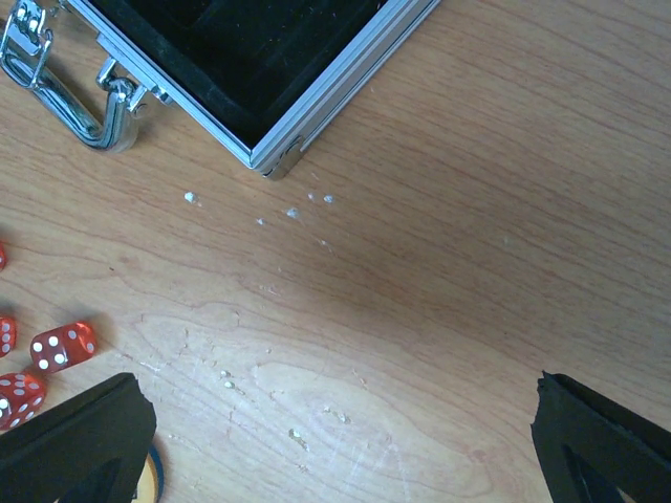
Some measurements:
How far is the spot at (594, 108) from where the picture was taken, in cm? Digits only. 14.9
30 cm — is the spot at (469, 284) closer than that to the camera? Yep
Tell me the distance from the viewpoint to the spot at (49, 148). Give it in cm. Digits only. 17.0
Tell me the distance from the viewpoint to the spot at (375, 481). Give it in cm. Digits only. 15.9
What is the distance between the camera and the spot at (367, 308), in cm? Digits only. 15.8
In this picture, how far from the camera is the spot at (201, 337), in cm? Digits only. 16.4
